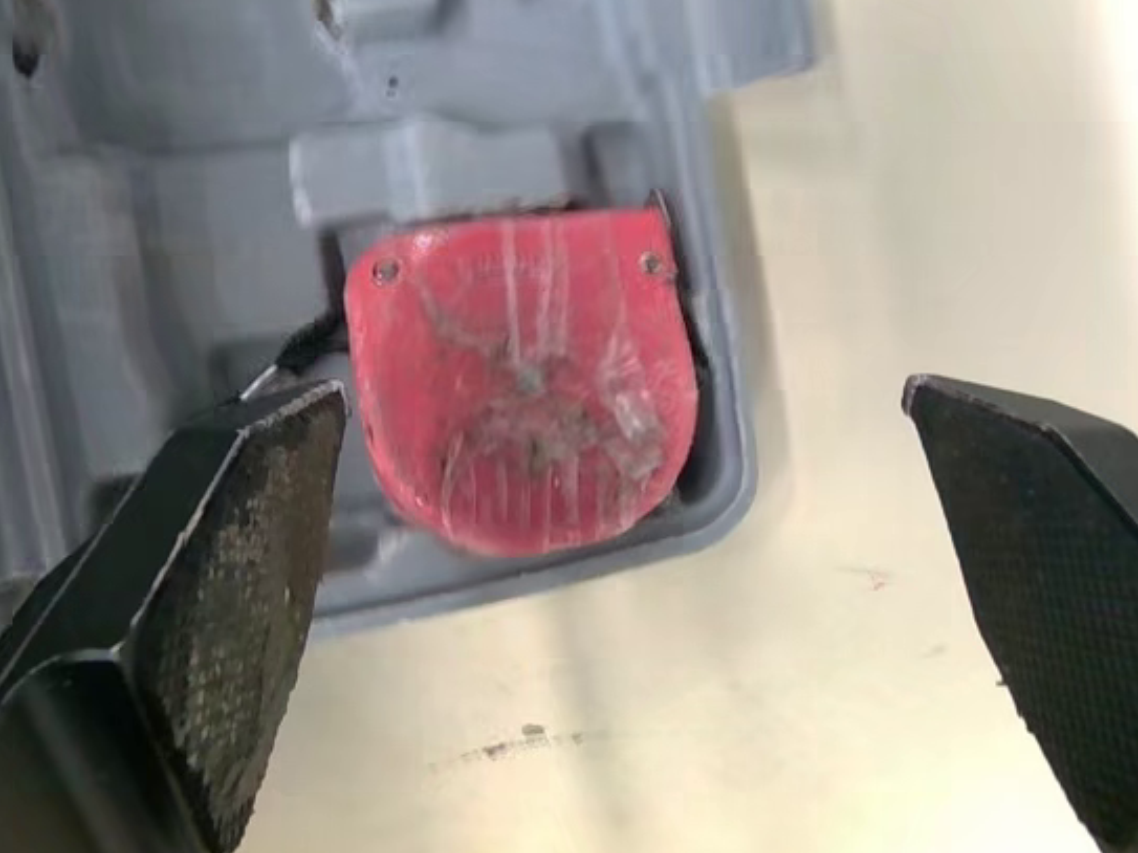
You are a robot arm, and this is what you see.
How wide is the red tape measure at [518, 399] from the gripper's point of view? around 5.9 centimetres
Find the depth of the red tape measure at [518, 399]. around 13.9 centimetres
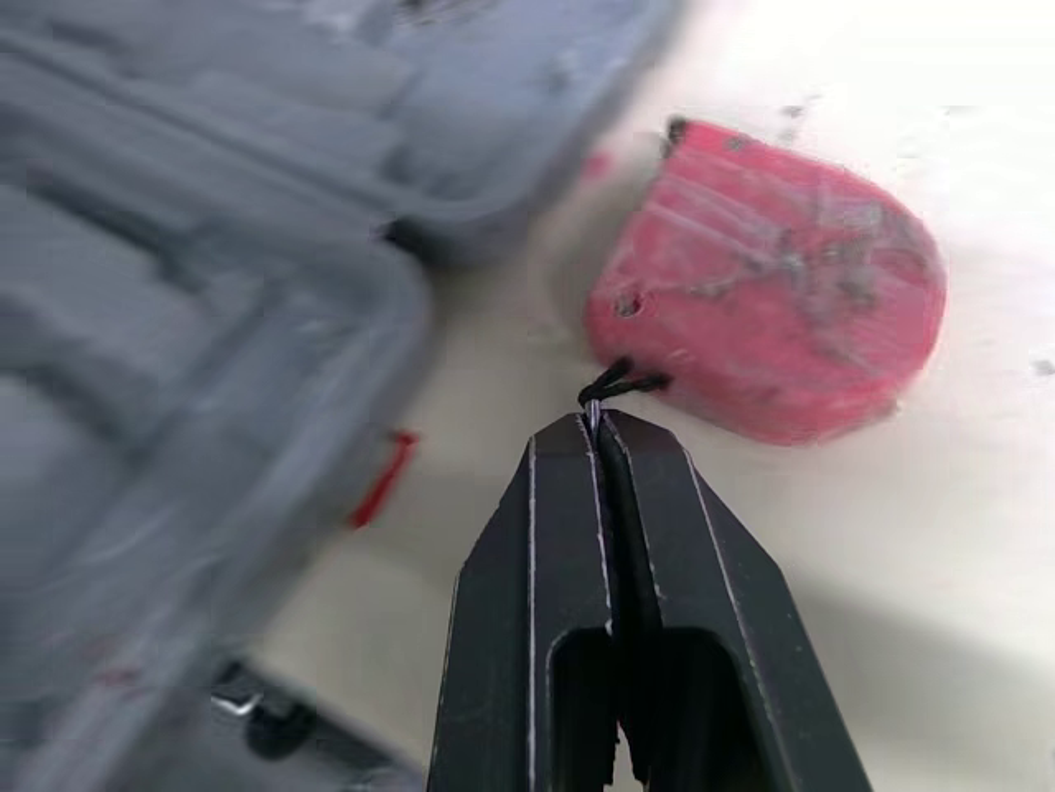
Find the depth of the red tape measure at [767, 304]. around 10.2 centimetres
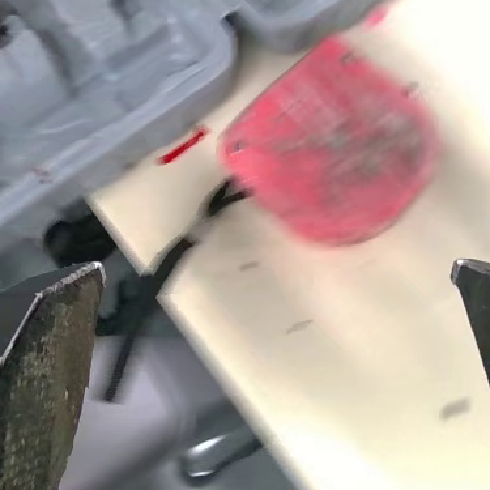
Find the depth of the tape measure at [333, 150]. around 15.5 centimetres
